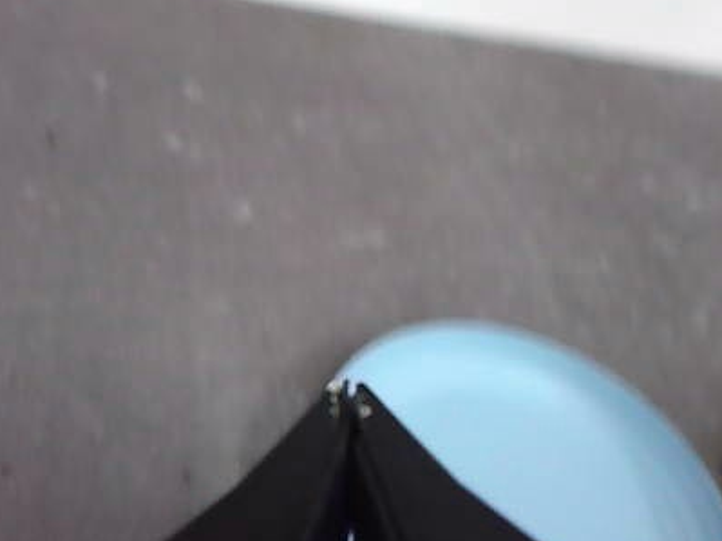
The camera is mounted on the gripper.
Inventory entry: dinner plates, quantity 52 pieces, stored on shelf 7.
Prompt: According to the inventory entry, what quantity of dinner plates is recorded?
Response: 52 pieces

Prompt: I need the actual distance from the spot at pixel [131, 431] to the plate located at [552, 444], not the on-screen one. Report lengths in m. No need to be exact. Just the number.
Response: 0.21

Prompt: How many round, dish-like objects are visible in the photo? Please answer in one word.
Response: One

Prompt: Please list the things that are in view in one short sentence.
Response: The photo shows a light blue plate, a dark gripper and a speckled grey-brown surface.

Prompt: Which is farther away in this picture, the spot at pixel [708, 402] or the spot at pixel [498, 458]?
Response: spot at pixel [708, 402]

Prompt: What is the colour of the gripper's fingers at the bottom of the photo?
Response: Black or very dark

Prompt: The plate located at [552, 444] and the spot at pixel [310, 176]: which is further from the camera?
Response: spot at pixel [310, 176]

